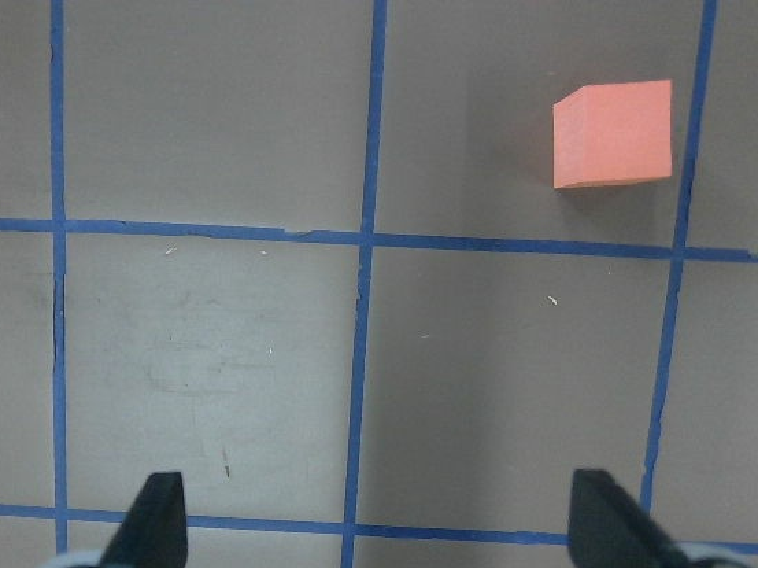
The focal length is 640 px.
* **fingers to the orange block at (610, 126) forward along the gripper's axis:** 29.8 cm.
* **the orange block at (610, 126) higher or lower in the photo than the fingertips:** Higher.
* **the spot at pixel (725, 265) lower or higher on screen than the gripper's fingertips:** Higher.
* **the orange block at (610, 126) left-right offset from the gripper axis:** Right by 16.7 cm.
